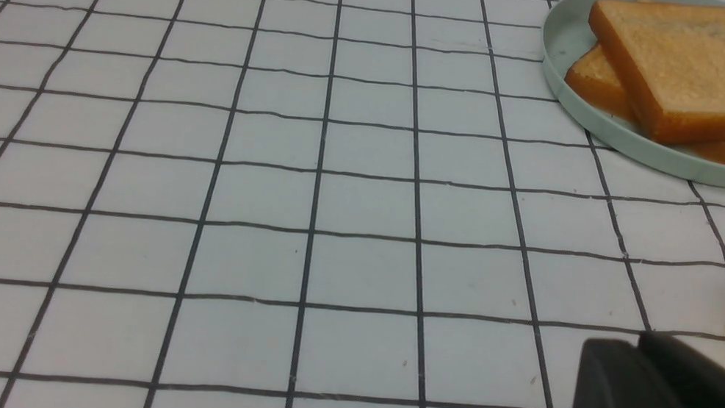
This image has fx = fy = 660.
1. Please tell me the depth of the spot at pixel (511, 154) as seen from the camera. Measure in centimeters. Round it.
Roughly 34 centimeters.
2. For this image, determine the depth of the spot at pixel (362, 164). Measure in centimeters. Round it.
Roughly 32 centimeters.
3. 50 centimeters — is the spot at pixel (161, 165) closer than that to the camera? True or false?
True.
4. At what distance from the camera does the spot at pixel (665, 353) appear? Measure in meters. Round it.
Roughly 0.11 meters.
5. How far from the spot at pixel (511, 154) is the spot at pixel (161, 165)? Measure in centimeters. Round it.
Roughly 17 centimeters.
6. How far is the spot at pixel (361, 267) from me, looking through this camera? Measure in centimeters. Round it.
Roughly 28 centimeters.
